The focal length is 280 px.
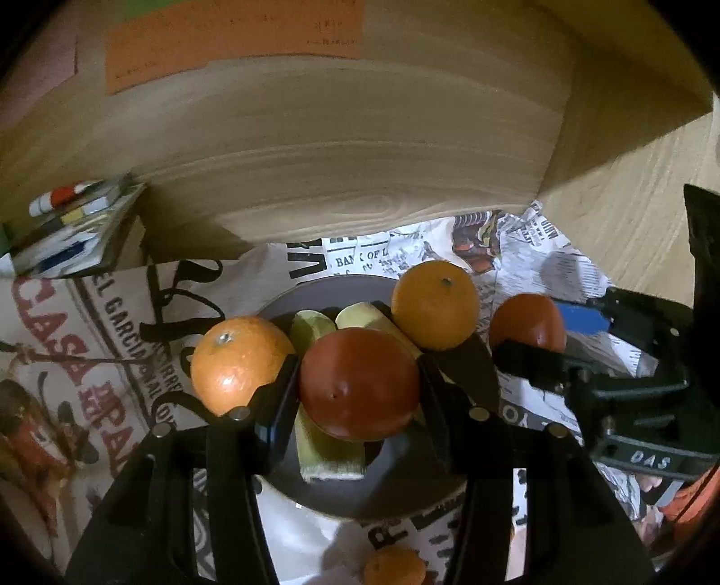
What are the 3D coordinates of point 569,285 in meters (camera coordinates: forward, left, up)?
(0.301, -0.290, 0.007)

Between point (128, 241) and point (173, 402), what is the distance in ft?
0.401

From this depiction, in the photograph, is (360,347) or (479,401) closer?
(360,347)

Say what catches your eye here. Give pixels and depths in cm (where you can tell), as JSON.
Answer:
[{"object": "round red fruit", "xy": [360, 386], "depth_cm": 8.7}, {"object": "wooden back wall", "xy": [360, 157], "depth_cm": 23.1}, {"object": "small orange", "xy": [393, 564]}, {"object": "dark grey plate", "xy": [311, 293], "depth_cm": 22.3}]

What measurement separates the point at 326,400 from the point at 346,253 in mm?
214

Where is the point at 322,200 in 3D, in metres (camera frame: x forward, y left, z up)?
(0.248, 0.034, 0.085)

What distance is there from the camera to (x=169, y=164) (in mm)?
165

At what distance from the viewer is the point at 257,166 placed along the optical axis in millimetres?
201

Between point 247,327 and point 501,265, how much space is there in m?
0.300

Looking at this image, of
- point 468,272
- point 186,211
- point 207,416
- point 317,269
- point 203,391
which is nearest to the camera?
point 203,391

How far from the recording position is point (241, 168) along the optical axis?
7.74 inches

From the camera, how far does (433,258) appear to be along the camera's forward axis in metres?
0.313

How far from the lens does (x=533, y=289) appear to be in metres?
0.288

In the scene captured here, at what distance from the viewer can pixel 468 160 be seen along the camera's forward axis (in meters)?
0.272

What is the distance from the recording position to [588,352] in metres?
0.218

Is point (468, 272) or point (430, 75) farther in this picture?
point (468, 272)

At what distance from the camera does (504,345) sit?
0.377 feet

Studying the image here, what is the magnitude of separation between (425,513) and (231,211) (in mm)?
275
